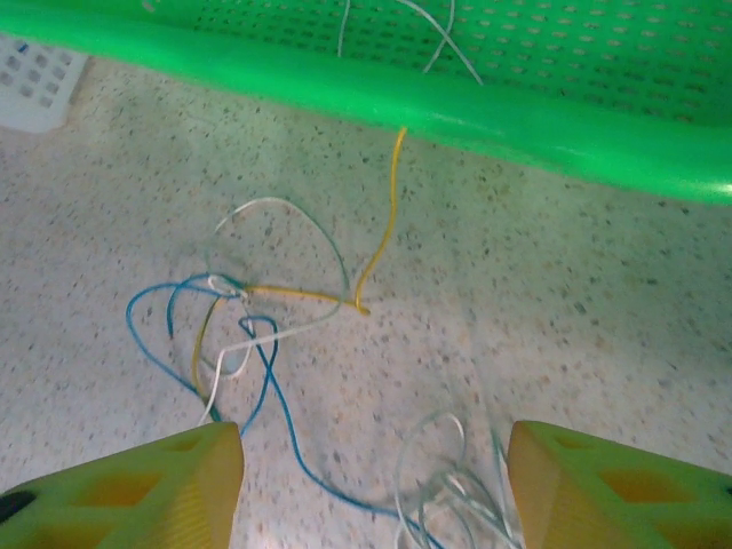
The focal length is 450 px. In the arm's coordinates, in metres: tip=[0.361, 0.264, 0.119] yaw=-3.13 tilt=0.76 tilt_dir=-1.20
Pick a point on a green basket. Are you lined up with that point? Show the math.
Green basket: pixel (603, 90)
Going straight down, the gripper lands at: (450, 416)
Offset right in the image ≈ 0.074 m
Offset up in the image ≈ 0.134 m
Image right, in the arm's axes = (cos(yaw), sin(yaw)) = (cos(-3.13), sin(-3.13)) = (-1.000, -0.012)
Image up, in the arm's axes = (-sin(yaw), cos(yaw)) = (0.012, -1.000)
Move = offset right * image right + offset up * image up = 0.074 * (-1.000, -0.012) + 0.134 * (0.012, -1.000) = (-0.072, -0.135) m
New position = tip + move = (0.361, 0.264) + (-0.072, -0.135) = (0.289, 0.129) m
Length of the move = sqrt((-0.072)^2 + (-0.135)^2) = 0.153 m
Lined up (within 0.02 m)? 0.153 >= 0.02, so no
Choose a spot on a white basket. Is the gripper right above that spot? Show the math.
White basket: pixel (39, 74)
Going straight down, the gripper lands at: (450, 416)
Offset right in the image ≈ -0.234 m
Offset up in the image ≈ 0.199 m
Image right, in the arm's axes = (cos(yaw), sin(yaw)) = (cos(-3.13), sin(-3.13)) = (-1.000, -0.012)
Image up, in the arm's axes = (-sin(yaw), cos(yaw)) = (0.012, -1.000)
Move = offset right * image right + offset up * image up = -0.234 * (-1.000, -0.012) + 0.199 * (0.012, -1.000) = (0.236, -0.196) m
New position = tip + move = (0.361, 0.264) + (0.236, -0.196) = (0.597, 0.068) m
Length of the move = sqrt(0.236^2 + (-0.196)^2) = 0.307 m
Lined up (within 0.02 m)? 0.307 >= 0.02, so no
